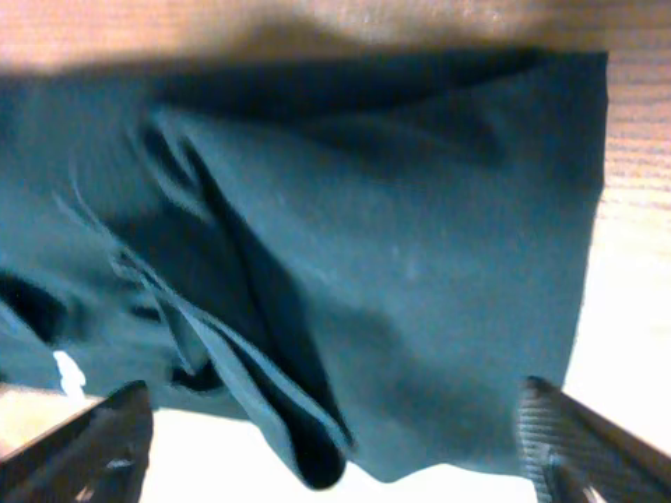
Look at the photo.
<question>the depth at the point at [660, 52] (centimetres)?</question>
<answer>13.2 cm</answer>
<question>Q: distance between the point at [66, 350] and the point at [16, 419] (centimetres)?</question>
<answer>14.9 cm</answer>
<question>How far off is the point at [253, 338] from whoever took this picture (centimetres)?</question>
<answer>15.0 cm</answer>
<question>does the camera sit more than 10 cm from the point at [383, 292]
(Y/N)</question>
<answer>Y</answer>
